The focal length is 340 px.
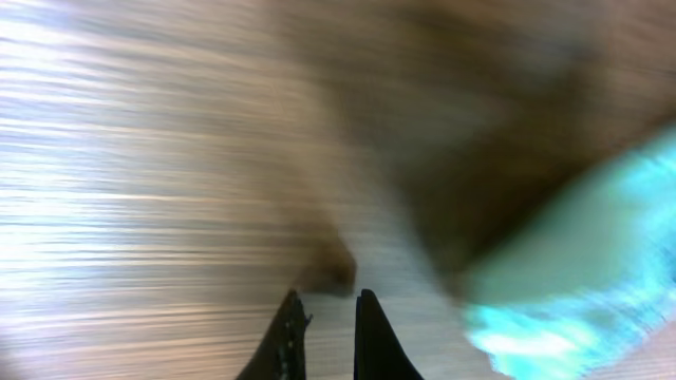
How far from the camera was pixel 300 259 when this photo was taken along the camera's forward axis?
94 mm

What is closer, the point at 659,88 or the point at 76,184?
the point at 76,184

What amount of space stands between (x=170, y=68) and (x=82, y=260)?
0.050 m

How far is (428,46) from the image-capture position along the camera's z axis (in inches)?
2.93

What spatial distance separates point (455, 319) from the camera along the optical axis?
12.3cm

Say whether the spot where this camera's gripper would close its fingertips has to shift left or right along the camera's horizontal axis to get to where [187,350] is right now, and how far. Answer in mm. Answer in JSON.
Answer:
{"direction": "left", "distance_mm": 44}

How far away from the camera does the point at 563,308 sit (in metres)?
0.094

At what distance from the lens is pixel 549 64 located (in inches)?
3.27

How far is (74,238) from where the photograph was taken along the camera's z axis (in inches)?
3.00

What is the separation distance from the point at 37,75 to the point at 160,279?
0.167 ft

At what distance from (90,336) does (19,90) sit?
0.064m

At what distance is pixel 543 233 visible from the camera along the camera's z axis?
3.93 inches

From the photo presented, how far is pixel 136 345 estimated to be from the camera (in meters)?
0.095

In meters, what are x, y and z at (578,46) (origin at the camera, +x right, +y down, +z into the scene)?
(0.058, -0.035, 0.083)

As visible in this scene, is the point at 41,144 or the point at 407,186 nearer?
the point at 41,144

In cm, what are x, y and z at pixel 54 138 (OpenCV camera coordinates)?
(-5.6, -1.0, 6.6)

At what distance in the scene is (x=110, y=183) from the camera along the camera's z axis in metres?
0.072

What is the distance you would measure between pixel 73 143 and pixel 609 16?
122mm

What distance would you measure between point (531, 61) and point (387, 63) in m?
0.037

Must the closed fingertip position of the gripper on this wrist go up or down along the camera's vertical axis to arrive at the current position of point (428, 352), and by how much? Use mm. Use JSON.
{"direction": "down", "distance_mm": 27}

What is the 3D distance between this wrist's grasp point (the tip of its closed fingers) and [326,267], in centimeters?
1.3

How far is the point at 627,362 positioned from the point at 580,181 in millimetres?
140

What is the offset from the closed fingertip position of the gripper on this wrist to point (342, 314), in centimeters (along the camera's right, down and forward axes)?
(0.2, 0.5, 1.2)

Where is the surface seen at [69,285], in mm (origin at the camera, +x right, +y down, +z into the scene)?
(-65, 23, 81)
